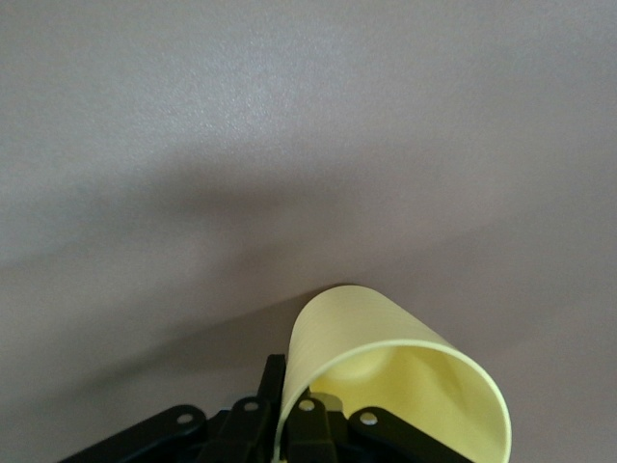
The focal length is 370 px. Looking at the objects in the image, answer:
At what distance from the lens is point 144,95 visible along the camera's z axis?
16.2 centimetres

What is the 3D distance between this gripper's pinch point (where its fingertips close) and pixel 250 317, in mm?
40

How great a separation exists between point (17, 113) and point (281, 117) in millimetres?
110

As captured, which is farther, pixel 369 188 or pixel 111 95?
pixel 369 188

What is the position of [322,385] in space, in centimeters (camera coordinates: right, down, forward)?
(0.6, 8.0, 19.9)

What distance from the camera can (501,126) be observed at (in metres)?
0.195

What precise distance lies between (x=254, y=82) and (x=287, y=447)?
5.71 inches

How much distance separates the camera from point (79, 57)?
0.506 feet

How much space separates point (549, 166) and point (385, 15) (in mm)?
121

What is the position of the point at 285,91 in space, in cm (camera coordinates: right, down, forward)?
(-1.2, -6.7, 17.2)

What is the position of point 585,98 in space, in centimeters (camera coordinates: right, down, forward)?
(14.8, -7.4, 20.0)

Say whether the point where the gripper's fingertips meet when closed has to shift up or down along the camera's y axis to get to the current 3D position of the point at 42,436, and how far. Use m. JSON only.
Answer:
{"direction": "down", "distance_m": 0.038}

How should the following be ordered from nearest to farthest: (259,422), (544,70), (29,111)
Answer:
(259,422) < (29,111) < (544,70)

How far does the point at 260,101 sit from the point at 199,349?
0.126 meters

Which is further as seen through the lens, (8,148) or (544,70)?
(544,70)

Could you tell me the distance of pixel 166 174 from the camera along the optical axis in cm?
17.0

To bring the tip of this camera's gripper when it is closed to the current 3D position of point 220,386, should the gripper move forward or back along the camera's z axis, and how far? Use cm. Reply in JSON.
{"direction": "forward", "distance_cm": 3.2}

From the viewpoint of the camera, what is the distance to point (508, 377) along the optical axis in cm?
23.1

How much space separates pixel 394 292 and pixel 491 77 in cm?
12.1

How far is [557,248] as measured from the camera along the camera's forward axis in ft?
0.714

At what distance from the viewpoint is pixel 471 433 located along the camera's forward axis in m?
0.144

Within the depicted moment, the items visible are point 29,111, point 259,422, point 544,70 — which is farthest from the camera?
point 544,70

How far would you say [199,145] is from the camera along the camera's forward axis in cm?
17.0

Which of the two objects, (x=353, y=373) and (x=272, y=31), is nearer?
(x=272, y=31)

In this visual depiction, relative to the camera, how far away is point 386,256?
0.198m

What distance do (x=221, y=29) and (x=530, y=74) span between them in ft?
0.512

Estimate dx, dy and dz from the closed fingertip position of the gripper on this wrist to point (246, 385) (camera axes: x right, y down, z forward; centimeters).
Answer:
(-2.5, 1.8, 3.5)
